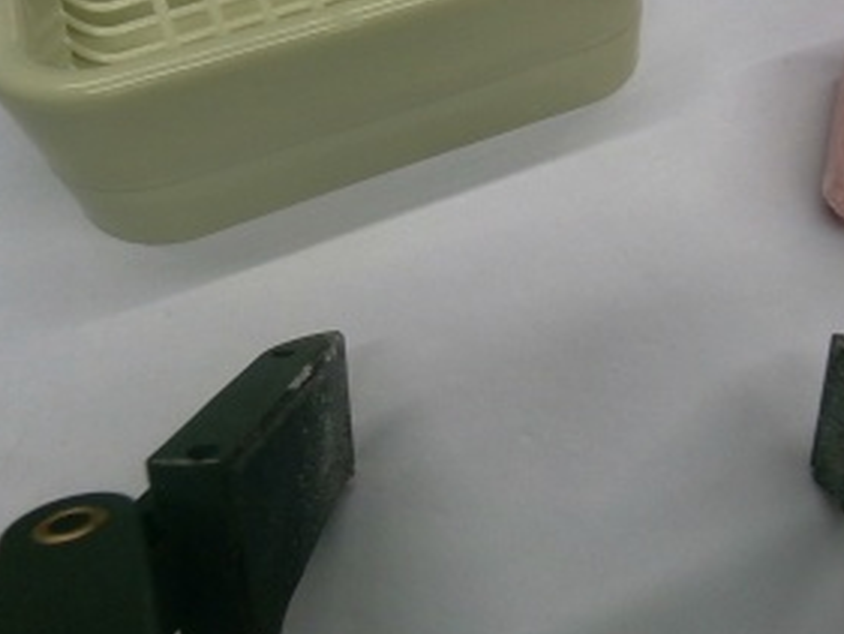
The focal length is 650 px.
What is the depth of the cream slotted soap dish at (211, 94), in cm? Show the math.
True size ≈ 9.9 cm
Opposite edges: (7, 109), (569, 109)
Size in pixels = 569 − 7 = 562 px
Depth = focal length × true size ÷ size in pixels = 650 × 9.9 ÷ 562 = 11.5 cm
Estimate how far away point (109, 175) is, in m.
0.110
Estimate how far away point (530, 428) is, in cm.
10.6
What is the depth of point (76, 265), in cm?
12.1
